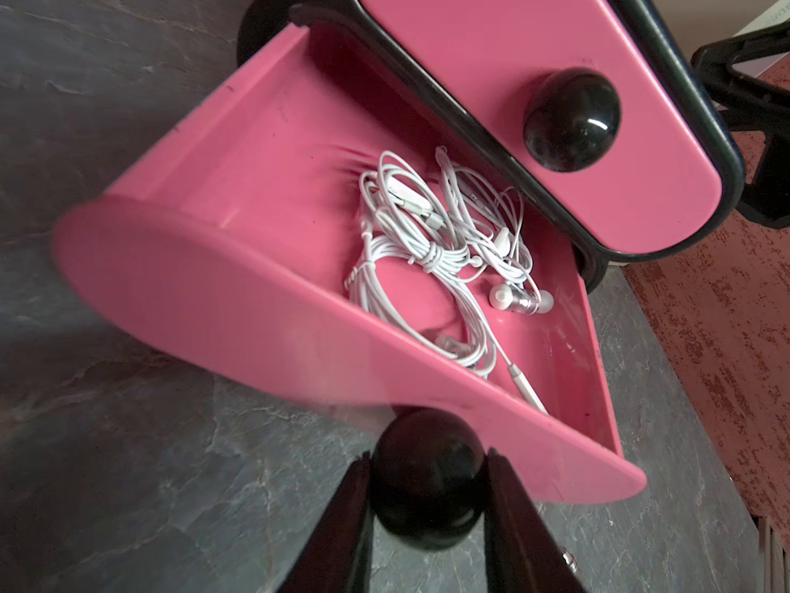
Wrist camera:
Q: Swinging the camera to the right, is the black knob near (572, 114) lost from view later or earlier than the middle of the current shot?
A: later
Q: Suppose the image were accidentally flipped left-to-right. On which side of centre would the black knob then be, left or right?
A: left
